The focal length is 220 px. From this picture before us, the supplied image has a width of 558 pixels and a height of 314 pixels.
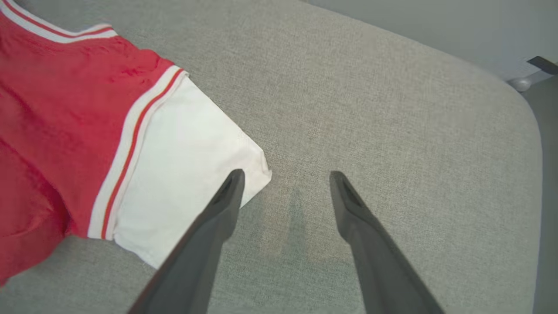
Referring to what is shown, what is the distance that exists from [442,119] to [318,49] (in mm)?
154

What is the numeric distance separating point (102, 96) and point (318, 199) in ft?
0.678

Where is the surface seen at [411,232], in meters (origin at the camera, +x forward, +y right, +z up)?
(0.198, 0.126, -0.072)

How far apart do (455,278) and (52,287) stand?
0.355m

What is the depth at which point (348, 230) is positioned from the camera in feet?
0.266

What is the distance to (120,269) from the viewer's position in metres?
0.167

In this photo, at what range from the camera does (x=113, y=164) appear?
0.549 feet

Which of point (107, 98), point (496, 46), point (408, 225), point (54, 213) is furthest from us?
point (496, 46)

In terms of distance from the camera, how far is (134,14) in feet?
0.689

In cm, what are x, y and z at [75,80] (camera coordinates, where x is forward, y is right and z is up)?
(17.8, -17.5, 6.6)

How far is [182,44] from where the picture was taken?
208 mm

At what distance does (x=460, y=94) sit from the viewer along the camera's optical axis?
240 millimetres

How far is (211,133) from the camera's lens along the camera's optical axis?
0.187 meters

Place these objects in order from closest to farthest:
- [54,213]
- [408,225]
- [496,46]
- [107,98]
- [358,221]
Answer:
[358,221], [54,213], [107,98], [408,225], [496,46]

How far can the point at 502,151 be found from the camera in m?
0.233

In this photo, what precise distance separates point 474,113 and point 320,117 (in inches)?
7.31

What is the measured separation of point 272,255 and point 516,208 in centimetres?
27.5

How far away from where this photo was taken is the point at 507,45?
13.94 inches

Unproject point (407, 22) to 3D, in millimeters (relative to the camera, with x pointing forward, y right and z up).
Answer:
(375, 234, 240)

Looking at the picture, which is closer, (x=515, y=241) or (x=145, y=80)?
(x=145, y=80)

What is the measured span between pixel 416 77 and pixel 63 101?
0.343 m

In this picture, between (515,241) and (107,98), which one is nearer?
(107,98)
